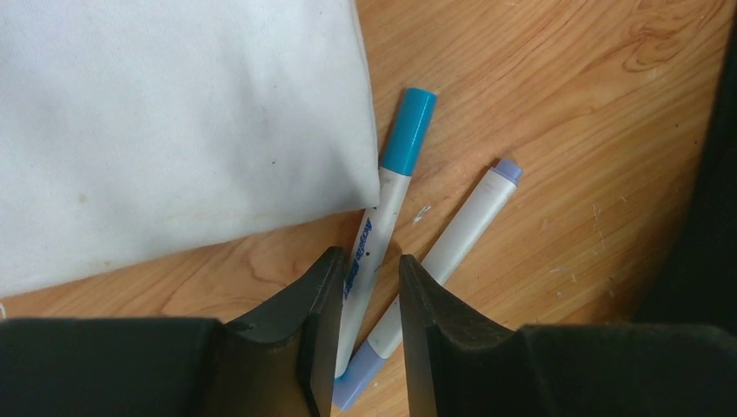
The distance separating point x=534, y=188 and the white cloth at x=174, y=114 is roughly 0.134 metres.
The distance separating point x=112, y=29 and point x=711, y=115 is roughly 0.219 metres.
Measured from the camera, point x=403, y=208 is 0.150 metres away.
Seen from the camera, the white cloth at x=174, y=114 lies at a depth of 0.108 metres.
